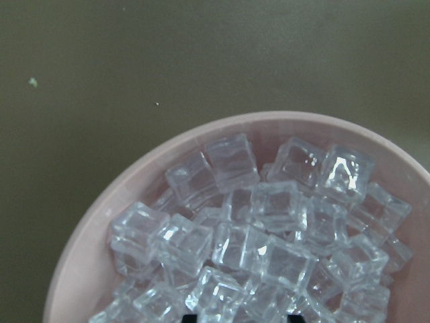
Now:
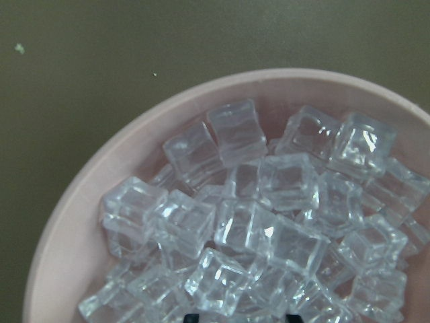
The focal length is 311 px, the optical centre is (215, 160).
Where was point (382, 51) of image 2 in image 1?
[367, 80]
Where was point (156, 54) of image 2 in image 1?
[159, 85]
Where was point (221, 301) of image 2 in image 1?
[219, 316]
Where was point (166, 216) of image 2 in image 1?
[167, 239]
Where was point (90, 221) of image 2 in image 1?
[100, 244]
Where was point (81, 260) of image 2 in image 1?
[91, 279]
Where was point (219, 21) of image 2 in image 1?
[216, 54]
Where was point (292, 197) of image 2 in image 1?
[283, 220]
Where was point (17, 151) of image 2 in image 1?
[30, 175]
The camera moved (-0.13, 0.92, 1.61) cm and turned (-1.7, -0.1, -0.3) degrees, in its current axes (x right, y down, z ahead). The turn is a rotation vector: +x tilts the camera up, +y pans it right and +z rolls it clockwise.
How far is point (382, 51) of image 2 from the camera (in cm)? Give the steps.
In image 1: (367, 80)
Lens distortion: small
Without the rotation = (367, 80) rotated by (1.7, 0.1, 0.3) degrees = (369, 71)
Shift in y = 71 - 51 = 20 px
Pixels from centre = 71 - 160 = -89 px
Depth = (focal length · move down - pixels from centre · move ahead) / shift = (311 · 0.92 - (-89) · 1.61) / 20 = (286.12 - (-143.29)) / 20 = 429.41 / 20 = 21.5 cm
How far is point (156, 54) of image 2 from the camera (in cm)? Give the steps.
In image 1: (159, 85)
Lens distortion: small
Without the rotation = (159, 85) rotated by (1.7, 0.1, 0.3) degrees = (160, 75)
Shift in y = 75 - 54 = 21 px
Pixels from centre = 75 - 160 = -85 px
Depth = (focal length · move down - pixels from centre · move ahead) / shift = (311 · 0.92 - (-85) · 1.61) / 21 = (286.12 - (-136.85)) / 21 = 422.97 / 21 = 20.1 cm
